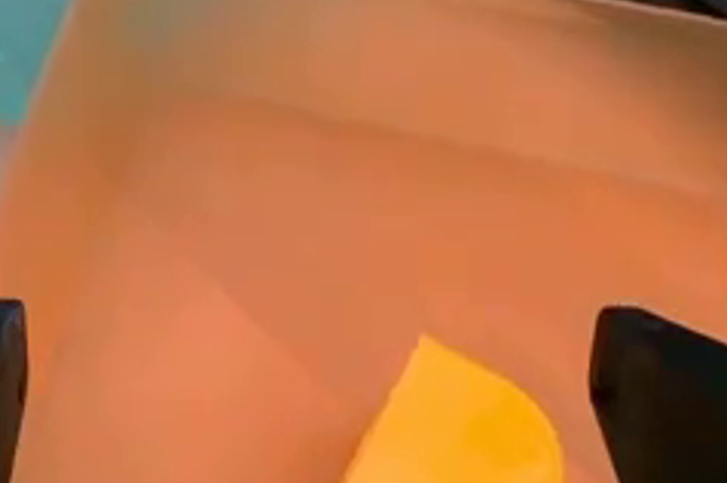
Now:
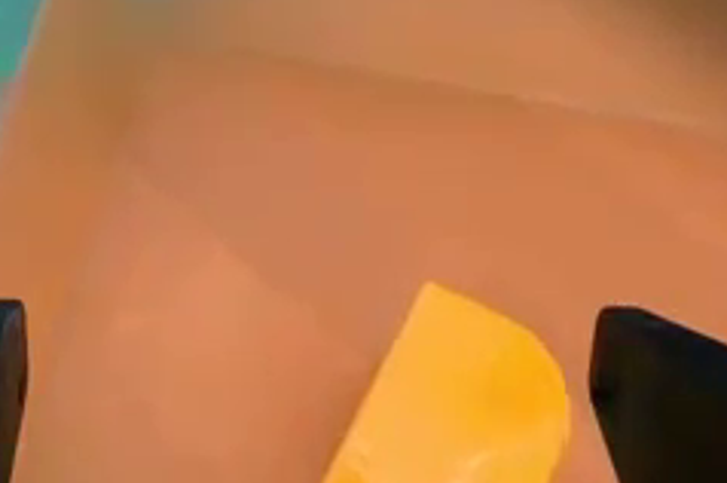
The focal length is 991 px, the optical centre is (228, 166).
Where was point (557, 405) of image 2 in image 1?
[550, 458]
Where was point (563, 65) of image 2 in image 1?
[559, 122]
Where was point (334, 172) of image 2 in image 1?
[332, 222]
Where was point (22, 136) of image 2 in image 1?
[27, 181]
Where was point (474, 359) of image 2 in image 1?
[469, 415]
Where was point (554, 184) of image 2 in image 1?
[548, 239]
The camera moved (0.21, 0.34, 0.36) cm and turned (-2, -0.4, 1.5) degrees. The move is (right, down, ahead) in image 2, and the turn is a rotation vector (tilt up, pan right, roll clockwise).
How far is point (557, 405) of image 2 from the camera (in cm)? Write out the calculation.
In image 1: (550, 458)
Lens distortion: small
Without the rotation = (550, 458) rotated by (2, 0.4, -1.5) degrees = (562, 413)
Parallax in y = 413 - 405 = 8 px, too small to triangulate
Depth by eye ≈ 19.0 cm
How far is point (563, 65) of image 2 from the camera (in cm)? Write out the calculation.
In image 1: (559, 122)
Lens distortion: small
Without the rotation = (559, 122) rotated by (2, 0.4, -1.5) degrees = (566, 78)
Parallax in y = 78 - 65 = 13 px
Pixels from centre = 78 - 166 = -88 px
Depth = (focal length × move down - pixels from centre × move ahead) / parallax = (991 × 0.34 - (-88) × 0.36) / 13 = (336.94 - (-31.68)) / 13 = 368.62 / 13 = 28.4 cm
